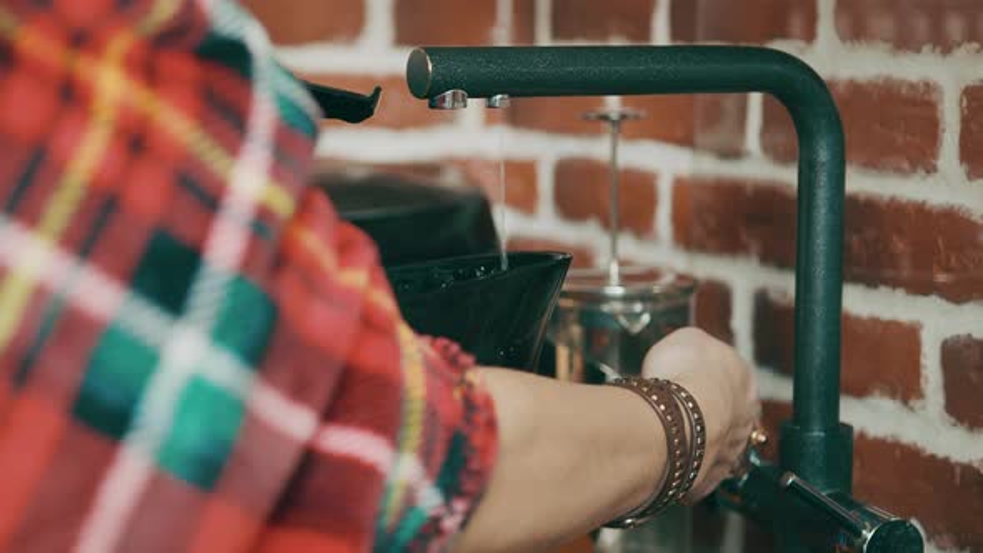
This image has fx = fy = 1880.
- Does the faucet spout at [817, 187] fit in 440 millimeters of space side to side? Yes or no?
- Yes
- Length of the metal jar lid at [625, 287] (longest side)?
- 94 millimeters
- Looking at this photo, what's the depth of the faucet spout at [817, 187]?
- 1140 millimeters
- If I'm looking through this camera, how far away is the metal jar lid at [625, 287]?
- 1325 millimeters
